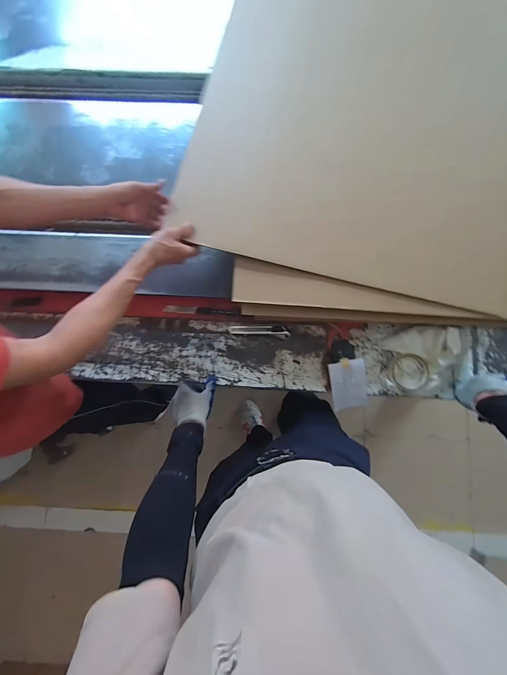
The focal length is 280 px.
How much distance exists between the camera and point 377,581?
218 mm

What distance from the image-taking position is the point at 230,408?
4.113ft

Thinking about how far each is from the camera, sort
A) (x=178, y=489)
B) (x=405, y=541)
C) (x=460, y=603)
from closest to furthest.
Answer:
(x=460, y=603)
(x=405, y=541)
(x=178, y=489)

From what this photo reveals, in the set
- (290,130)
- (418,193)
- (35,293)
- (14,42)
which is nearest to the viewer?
(418,193)

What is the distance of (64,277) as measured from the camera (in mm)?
644

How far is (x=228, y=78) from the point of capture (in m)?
0.570

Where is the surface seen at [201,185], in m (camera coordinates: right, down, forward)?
(-0.103, -0.303, 0.564)

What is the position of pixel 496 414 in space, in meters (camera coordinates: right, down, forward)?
(0.394, 0.125, 0.458)

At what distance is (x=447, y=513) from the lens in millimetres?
1050

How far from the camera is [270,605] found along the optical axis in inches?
8.36

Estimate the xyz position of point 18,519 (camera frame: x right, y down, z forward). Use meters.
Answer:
(-0.896, 0.695, 1.080)

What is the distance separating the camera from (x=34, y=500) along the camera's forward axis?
1109mm

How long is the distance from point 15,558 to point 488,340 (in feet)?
5.489

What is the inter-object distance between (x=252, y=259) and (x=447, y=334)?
1.458 feet

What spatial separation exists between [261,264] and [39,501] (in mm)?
1284

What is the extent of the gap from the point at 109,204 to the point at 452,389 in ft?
2.545

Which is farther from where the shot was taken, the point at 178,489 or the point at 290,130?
the point at 290,130

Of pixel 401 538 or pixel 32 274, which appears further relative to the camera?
pixel 32 274

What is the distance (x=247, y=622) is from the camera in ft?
0.665

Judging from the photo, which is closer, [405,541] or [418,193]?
[405,541]

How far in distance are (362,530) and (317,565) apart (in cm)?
5.7

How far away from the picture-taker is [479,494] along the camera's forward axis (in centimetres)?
99.3

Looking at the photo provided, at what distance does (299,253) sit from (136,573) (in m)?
0.579
